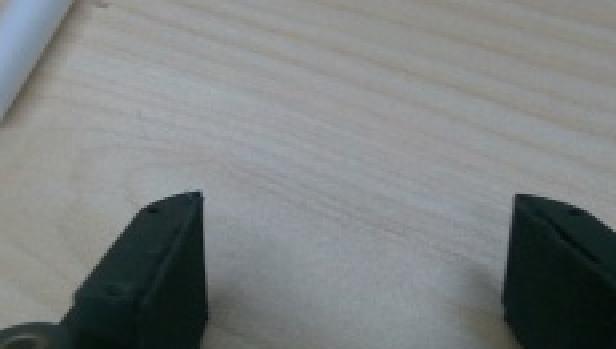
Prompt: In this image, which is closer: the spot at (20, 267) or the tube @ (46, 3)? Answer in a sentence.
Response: For the spot at (20, 267) versus the tube @ (46, 3), closer to the camera is the spot at (20, 267).

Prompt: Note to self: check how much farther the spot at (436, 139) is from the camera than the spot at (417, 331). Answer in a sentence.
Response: The difference in camera distance, the spot at (436, 139) minus the spot at (417, 331), is 22 mm.

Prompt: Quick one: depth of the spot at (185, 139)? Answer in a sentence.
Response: The spot at (185, 139) lies at roughly 127 mm from the camera.

